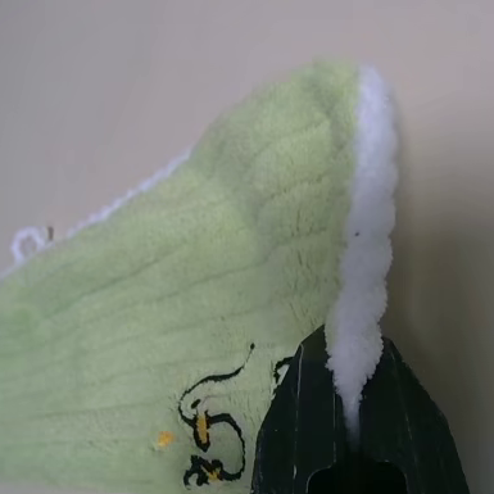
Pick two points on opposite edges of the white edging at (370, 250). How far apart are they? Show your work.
Real size: about 1.1 cm
Edge pixels: (344, 247), (391, 253)
Size in pixels = sqrt((391 - 344)^2 + (253 - 247)^2) = 47 px
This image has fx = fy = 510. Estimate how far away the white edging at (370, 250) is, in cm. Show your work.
Distance from the camera = focal length * real size / size in pixels = 510 * 1.1 / 47 = 11.9 cm
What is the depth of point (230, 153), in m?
0.16
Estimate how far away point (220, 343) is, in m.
0.15
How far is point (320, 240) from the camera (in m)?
0.13
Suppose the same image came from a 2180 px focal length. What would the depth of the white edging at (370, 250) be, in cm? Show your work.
Distance from the camera = focal length * real size / size in pixels = 2180 * 1.1 / 47 = 51.0 cm
